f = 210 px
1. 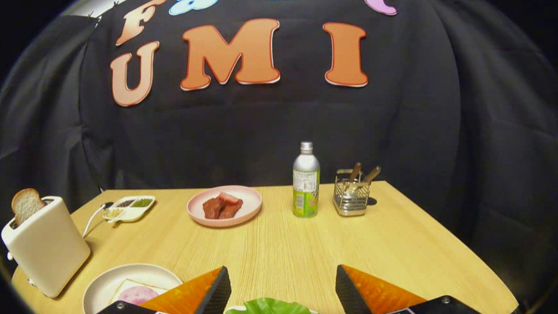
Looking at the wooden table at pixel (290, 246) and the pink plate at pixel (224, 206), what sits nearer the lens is the wooden table.
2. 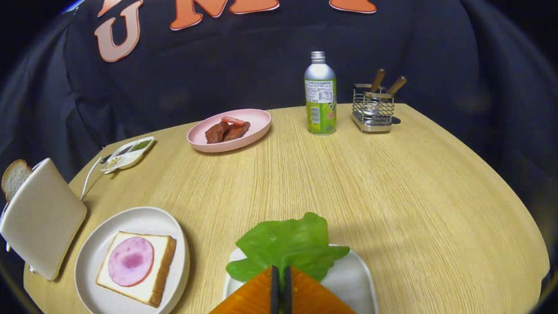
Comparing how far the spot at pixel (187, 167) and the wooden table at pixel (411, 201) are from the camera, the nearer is the wooden table at pixel (411, 201).
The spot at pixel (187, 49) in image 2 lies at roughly 58 cm from the camera.
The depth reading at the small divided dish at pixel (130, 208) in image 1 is 51 cm.
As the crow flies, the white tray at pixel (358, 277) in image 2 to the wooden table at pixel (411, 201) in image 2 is 15 cm.
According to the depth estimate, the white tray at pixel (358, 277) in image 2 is 15 cm from the camera.
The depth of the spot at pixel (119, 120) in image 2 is 79 cm.
